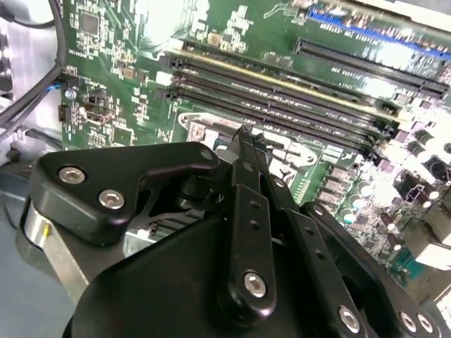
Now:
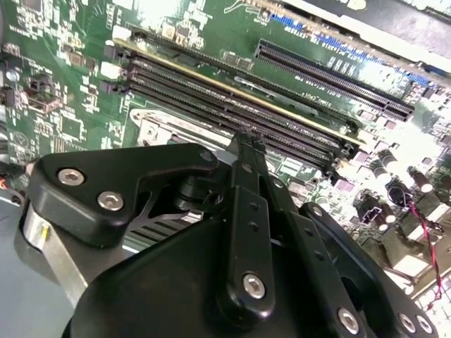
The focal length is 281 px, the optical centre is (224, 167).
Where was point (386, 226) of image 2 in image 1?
[429, 203]
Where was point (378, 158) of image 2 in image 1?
[415, 138]
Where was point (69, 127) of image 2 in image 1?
[120, 137]
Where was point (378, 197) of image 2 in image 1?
[418, 176]
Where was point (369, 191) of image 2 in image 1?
[409, 171]
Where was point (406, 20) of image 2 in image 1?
out of view
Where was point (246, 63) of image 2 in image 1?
[286, 61]
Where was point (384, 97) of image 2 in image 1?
[419, 78]
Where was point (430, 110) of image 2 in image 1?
out of view
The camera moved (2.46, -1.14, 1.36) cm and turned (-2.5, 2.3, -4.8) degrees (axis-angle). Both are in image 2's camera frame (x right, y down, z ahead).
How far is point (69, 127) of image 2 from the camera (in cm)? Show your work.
In image 1: (120, 137)
Lens distortion: small
Corrected for the turn = (120, 137) rotated by (2.5, -2.3, 4.8) degrees = (110, 115)
Parallax in x = 110 − 69 = 41 px
Pixels from centre = 110 − 224 = -114 px
Depth = (focal length × move right − pixels from centre × move ahead) ÷ parallax = (281 × 2.46 − (-114) × 1.36) ÷ 41 = (691.26 − (-155.04)) ÷ 41 = 846.3 ÷ 41 = 20.6 cm
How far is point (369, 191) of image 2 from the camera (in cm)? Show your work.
In image 1: (409, 171)
Lens distortion: small
Corrected for the turn = (409, 171) rotated by (2.5, -2.3, 4.8) degrees = (393, 173)
Parallax in x = 393 − 369 = 24 px
Pixels from centre = 393 − 224 = 169 px
Depth = (focal length × move right − pixels from centre × move ahead) ÷ parallax = (281 × 2.46 − 169 × 1.36) ÷ 24 = (691.26 − 229.84) ÷ 24 = 461.42 ÷ 24 = 19.2 cm
